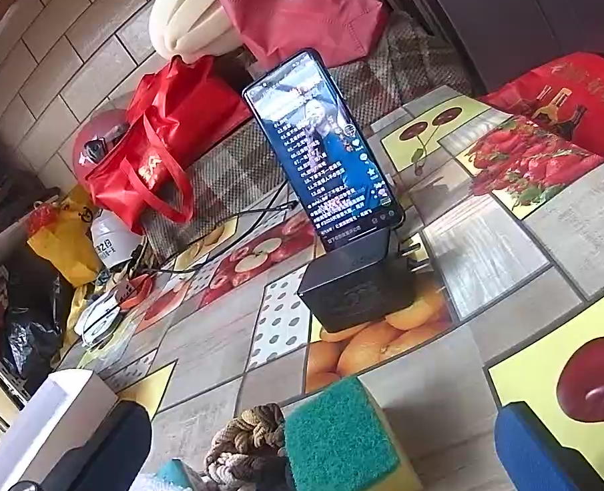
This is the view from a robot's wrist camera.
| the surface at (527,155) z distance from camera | 28 cm. |
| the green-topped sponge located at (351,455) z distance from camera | 14 cm. |
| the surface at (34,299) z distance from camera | 114 cm. |
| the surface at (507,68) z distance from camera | 63 cm. |
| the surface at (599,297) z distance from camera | 15 cm. |
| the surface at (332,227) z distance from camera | 34 cm. |
